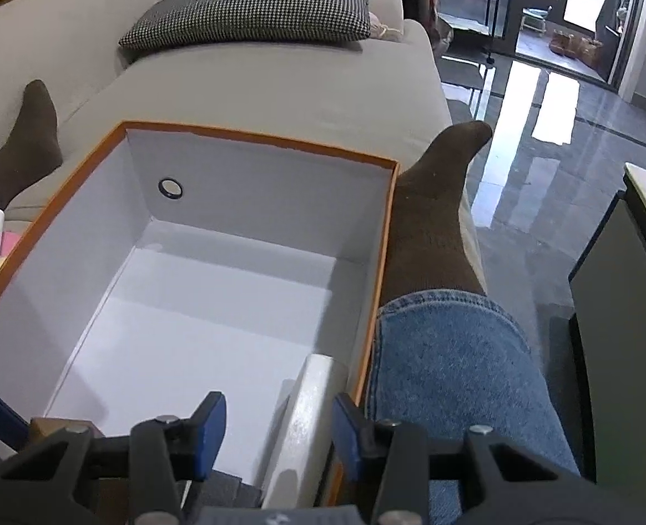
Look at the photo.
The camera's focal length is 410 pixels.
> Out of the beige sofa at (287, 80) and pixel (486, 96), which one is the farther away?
Farther: pixel (486, 96)
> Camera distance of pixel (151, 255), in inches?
13.7 in.
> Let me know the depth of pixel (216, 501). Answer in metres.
About 0.161 m from the camera.
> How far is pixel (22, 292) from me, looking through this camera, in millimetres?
Roughly 206 mm from the viewpoint.
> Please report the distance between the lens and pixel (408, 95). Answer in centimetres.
Somewhere near 61.1 cm.
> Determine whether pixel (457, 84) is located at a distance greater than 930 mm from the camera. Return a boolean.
true
